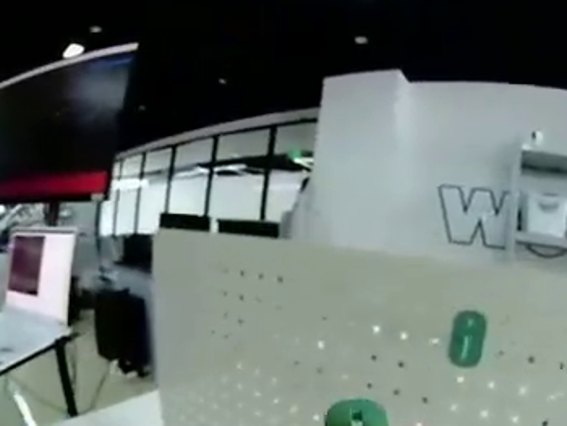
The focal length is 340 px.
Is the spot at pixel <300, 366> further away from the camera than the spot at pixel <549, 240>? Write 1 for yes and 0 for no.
0
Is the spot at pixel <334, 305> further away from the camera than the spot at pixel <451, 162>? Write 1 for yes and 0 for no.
0
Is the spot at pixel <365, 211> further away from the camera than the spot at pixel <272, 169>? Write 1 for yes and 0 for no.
0
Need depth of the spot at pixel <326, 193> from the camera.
2.89 m
